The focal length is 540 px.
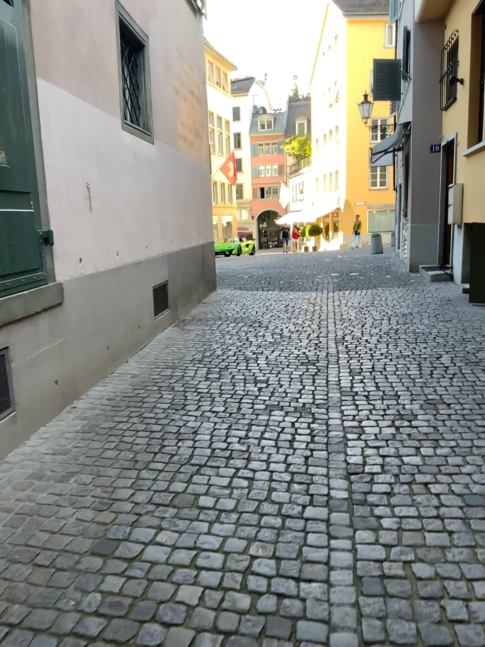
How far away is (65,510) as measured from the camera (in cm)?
240

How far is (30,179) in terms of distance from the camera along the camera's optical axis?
312cm

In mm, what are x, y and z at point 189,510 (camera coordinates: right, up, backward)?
(-231, -864, -2398)

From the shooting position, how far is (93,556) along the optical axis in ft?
6.82

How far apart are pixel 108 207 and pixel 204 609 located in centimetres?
363

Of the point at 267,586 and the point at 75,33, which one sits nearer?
the point at 267,586

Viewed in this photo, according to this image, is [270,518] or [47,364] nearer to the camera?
[270,518]

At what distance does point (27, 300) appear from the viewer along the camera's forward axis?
3.19 m

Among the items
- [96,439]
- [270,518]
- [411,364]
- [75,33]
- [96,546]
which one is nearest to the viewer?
[96,546]

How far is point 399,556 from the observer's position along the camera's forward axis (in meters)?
2.05

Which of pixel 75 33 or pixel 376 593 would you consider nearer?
pixel 376 593

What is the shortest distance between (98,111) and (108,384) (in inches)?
88.8

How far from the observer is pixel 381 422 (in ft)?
11.1

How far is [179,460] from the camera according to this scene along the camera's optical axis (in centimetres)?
291

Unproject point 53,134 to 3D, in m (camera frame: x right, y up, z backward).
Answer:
(-1.26, 1.22, -3.61)

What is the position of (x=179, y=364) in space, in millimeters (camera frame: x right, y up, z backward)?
(-548, -420, -4754)

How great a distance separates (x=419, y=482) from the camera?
2.58m

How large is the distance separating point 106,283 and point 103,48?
2039 millimetres

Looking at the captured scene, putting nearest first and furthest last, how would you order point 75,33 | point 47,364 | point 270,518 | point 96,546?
point 96,546 → point 270,518 → point 47,364 → point 75,33

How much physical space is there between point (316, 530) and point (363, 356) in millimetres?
2848

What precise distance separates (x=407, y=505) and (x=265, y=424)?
1.19m

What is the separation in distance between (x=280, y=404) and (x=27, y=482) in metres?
1.75

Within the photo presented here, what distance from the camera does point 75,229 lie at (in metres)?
3.97
